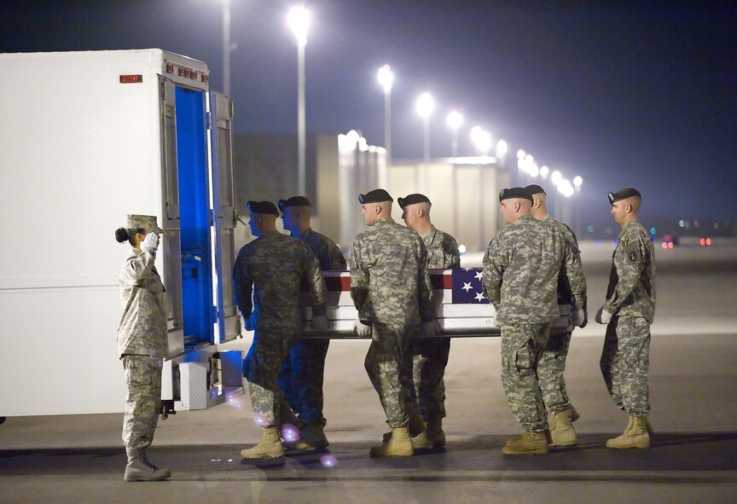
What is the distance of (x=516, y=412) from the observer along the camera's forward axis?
18.2 m

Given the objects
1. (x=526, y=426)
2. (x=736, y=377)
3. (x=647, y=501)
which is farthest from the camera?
(x=736, y=377)

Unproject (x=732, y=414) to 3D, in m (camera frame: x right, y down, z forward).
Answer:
(3.45, 1.54, 21.75)

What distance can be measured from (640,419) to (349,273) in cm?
267

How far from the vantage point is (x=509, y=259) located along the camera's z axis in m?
18.4

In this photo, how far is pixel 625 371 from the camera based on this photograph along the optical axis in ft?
61.0

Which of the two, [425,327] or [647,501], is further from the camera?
[425,327]

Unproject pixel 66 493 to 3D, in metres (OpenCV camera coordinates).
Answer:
(-2.12, 1.69, 16.09)

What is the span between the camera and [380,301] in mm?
18469

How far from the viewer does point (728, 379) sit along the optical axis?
88.2 feet

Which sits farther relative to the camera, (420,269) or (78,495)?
(420,269)

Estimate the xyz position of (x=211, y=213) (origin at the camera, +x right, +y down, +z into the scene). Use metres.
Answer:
(-1.28, -0.31, 18.62)

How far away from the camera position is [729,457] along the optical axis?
17547 mm

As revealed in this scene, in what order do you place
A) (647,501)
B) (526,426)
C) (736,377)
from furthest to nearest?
(736,377) → (526,426) → (647,501)

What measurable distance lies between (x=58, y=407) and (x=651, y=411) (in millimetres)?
7351

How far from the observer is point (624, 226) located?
19281mm

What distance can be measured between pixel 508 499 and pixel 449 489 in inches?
32.6

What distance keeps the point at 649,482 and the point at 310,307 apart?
162 inches

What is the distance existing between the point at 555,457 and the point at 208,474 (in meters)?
2.77

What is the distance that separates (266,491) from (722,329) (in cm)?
2457

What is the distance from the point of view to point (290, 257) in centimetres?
1845

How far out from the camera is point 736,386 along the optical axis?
84.0 ft
